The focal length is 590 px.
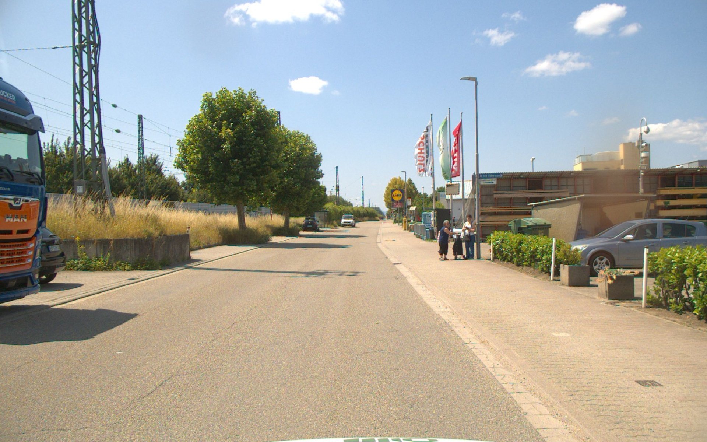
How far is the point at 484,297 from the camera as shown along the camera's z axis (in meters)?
11.5

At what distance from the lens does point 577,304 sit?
10478mm

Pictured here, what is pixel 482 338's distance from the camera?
770 centimetres

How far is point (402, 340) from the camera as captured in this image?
25.0 ft

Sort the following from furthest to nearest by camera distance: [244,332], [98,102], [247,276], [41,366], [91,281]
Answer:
[98,102] > [247,276] > [91,281] > [244,332] > [41,366]

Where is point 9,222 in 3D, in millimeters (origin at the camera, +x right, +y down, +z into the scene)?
(-5311, 70, 9024)

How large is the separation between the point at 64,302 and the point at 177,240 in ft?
31.7

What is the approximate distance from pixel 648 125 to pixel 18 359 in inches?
959

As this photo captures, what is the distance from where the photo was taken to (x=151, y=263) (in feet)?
58.0

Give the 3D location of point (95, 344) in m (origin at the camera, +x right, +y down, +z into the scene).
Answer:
(-3.31, 1.53, 7.47)

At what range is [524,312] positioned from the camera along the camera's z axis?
31.5 ft

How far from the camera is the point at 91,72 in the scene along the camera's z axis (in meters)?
20.0

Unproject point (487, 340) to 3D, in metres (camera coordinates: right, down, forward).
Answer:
(1.64, 1.51, 7.63)

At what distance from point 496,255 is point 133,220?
12.6 meters

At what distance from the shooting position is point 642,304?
1041cm

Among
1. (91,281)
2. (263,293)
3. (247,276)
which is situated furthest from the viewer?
(247,276)

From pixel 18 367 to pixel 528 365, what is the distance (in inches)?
208

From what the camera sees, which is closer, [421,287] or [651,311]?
[651,311]

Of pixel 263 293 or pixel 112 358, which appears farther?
pixel 263 293

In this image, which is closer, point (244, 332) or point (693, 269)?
point (244, 332)

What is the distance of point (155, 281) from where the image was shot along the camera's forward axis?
1516cm

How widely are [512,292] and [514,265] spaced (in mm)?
6645

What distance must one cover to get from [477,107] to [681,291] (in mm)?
13444
